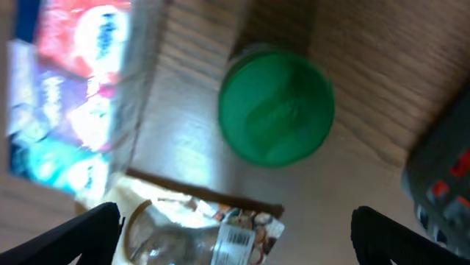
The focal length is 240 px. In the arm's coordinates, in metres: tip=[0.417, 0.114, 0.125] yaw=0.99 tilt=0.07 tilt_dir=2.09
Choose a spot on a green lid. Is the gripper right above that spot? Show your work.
Green lid: at (277, 107)
Spot straight below the gripper: (232, 153)
Offset right in the image ≈ 0.024 m
Offset up in the image ≈ 0.031 m
Image right, in the arm's axes = (cos(yaw), sin(yaw)) = (cos(0.99), sin(0.99)) = (0.549, 0.836)
Image up, in the arm's axes = (-sin(yaw), cos(yaw)) = (-0.836, 0.549)
Move = offset right × image right + offset up × image up = 0.024 × (0.549, 0.836) + 0.031 × (-0.836, 0.549) = (-0.013, 0.037) m
New position = tip + move = (0.417, 0.114) + (-0.013, 0.037) = (0.404, 0.151) m
Distance to move = √((-0.013)² + 0.037²) = 0.039 m
Lined up (within 0.02 m)? 0.039 ≥ 0.02, so no
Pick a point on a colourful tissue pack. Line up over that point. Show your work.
Colourful tissue pack: at (70, 96)
Spot straight below the gripper: (232, 153)
Offset right in the image ≈ -0.106 m
Offset up in the image ≈ 0.030 m
Image right, in the arm's axes = (cos(yaw), sin(yaw)) = (cos(0.99), sin(0.99)) = (0.549, 0.836)
Image up, in the arm's axes = (-sin(yaw), cos(yaw)) = (-0.836, 0.549)
Move = offset right × image right + offset up × image up = -0.106 × (0.549, 0.836) + 0.030 × (-0.836, 0.549) = (-0.083, -0.072) m
New position = tip + move = (0.417, 0.114) + (-0.083, -0.072) = (0.334, 0.042) m
Distance to move = √((-0.083)² + (-0.072)²) = 0.110 m
Lined up already (within 0.02 m)? 0.110 ≥ 0.02, so no
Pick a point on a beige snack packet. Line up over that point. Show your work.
Beige snack packet: at (198, 232)
Spot straight below the gripper: (232, 153)
Offset right in the image ≈ -0.036 m
Offset up in the image ≈ -0.134 m
Image right, in the arm's axes = (cos(yaw), sin(yaw)) = (cos(0.99), sin(0.99)) = (0.549, 0.836)
Image up, in the arm's axes = (-sin(yaw), cos(yaw)) = (-0.836, 0.549)
Move = offset right × image right + offset up × image up = -0.036 × (0.549, 0.836) + (-0.134) × (-0.836, 0.549) = (0.092, -0.104) m
New position = tip + move = (0.417, 0.114) + (0.092, -0.104) = (0.509, 0.010) m
Distance to move = √(0.092² + (-0.104)²) = 0.139 m
Lined up already (within 0.02 m)? 0.139 ≥ 0.02, so no
